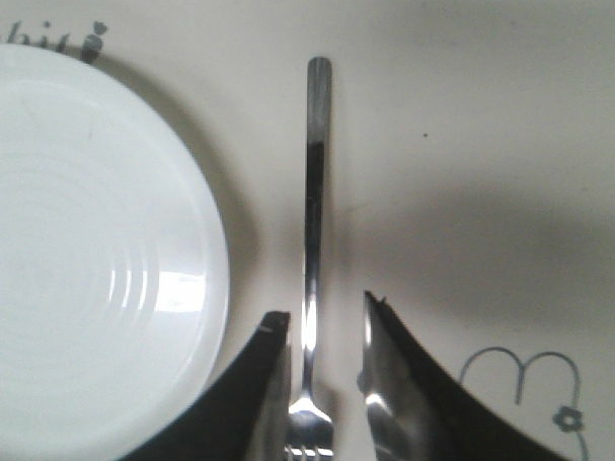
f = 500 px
End effector frame, image vertical: up or down toward the fork near [309, 437]? Reply in plain English.
Going by the hand-eye camera, the hand must shift toward the fork near [309, 437] down.
gripper has to go left to reach the white plate near [113, 252]?
yes
distance left right from fingers to the fork near [309, 437]? Reply in plain English.
To be in line with the fork near [309, 437], the fingertips should slide 8 millimeters left.
How far away along the pointing direction is the white plate near [113, 252] from the gripper fingertips? Reply in plain English.
The fingertips would draw level with the white plate near [113, 252] after a forward move of 92 millimeters.
What distance separates the fork near [309, 437] from the camera? Reply in plain English.
From the viewpoint of this photo, the fork near [309, 437] is 198 millimeters away.
